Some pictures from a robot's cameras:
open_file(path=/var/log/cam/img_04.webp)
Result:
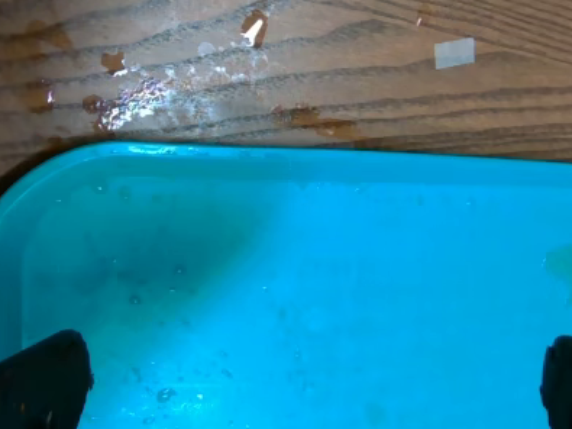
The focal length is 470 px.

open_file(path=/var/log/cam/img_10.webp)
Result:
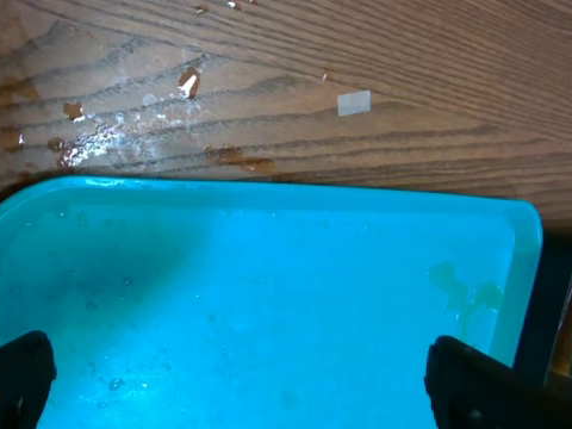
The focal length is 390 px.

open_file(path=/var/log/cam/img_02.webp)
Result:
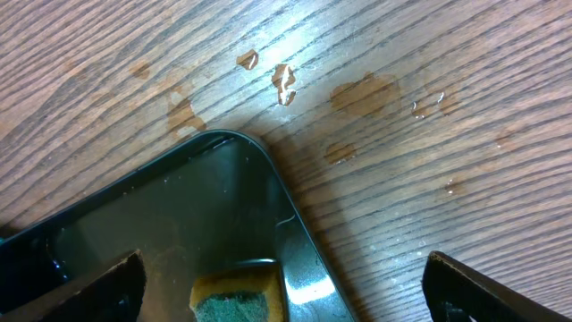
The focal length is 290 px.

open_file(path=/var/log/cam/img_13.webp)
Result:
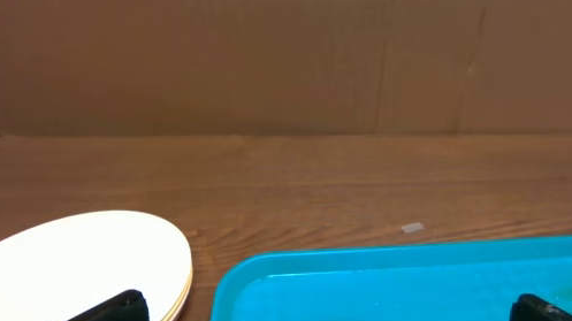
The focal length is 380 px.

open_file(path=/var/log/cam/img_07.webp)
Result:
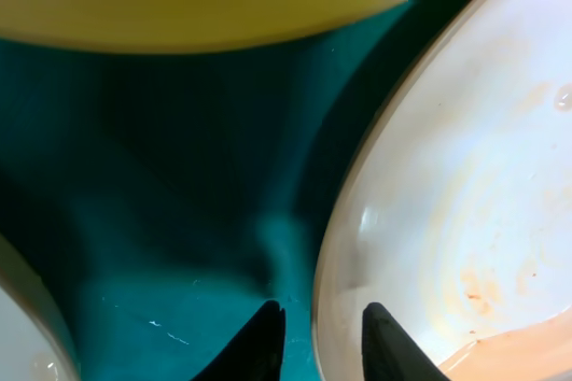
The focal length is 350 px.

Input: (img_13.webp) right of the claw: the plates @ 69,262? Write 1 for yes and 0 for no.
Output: 0
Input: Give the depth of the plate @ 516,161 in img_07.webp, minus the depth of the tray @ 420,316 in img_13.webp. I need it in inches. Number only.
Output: -8.1
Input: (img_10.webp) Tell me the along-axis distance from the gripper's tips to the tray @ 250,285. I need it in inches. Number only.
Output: 4.4
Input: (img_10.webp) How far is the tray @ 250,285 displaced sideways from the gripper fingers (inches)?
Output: 0.3 right
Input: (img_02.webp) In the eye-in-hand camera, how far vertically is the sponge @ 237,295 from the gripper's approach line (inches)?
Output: 2.6 down
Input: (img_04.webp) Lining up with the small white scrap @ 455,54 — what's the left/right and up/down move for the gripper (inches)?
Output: 2.7 right, then 1.2 up
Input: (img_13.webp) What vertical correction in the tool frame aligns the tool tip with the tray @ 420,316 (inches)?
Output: 6.3 down
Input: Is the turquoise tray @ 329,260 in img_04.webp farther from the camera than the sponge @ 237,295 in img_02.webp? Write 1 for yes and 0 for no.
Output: 1
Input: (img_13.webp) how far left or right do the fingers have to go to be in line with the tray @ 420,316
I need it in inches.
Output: 2.9 right
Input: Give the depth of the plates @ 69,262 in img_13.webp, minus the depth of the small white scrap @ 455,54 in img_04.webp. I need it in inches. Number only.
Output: 3.7
